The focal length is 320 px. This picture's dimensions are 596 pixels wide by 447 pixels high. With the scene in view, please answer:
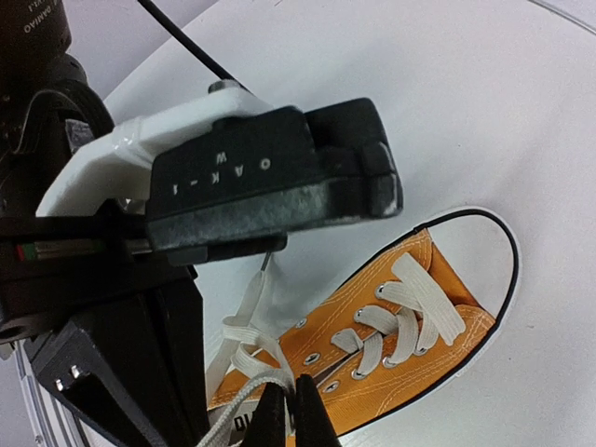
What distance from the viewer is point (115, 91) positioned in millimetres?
464

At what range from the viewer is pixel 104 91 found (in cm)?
47.5

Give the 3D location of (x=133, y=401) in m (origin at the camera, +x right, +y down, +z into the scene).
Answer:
(-0.043, 0.049, 0.072)

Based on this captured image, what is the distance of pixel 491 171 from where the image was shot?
0.665 feet

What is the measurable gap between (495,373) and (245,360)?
15.1 cm

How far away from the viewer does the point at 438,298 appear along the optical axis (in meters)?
0.130

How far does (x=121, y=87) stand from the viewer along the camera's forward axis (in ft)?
1.518

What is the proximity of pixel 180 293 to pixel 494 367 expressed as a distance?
0.184 metres

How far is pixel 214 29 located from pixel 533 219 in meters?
0.475

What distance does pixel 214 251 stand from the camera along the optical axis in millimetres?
70

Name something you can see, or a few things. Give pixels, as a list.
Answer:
- lace strand [247,346]

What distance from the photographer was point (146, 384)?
7.8cm

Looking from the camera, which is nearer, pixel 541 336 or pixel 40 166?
pixel 40 166

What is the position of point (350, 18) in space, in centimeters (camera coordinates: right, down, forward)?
(7.0, -24.3, 32.2)

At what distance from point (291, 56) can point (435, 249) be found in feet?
0.892

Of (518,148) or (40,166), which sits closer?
(40,166)

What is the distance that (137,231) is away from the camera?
102mm

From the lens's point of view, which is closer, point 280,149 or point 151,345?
point 280,149
